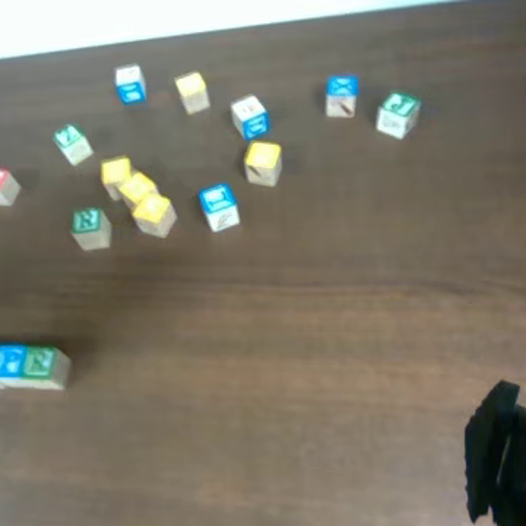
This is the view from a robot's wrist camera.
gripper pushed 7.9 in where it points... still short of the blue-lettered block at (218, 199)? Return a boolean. true
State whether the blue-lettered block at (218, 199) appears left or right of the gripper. Right, judging by the image.
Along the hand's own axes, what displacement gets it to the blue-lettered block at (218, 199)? Move 0.7 in to the right, 2.8 in down and 15.4 in forward.
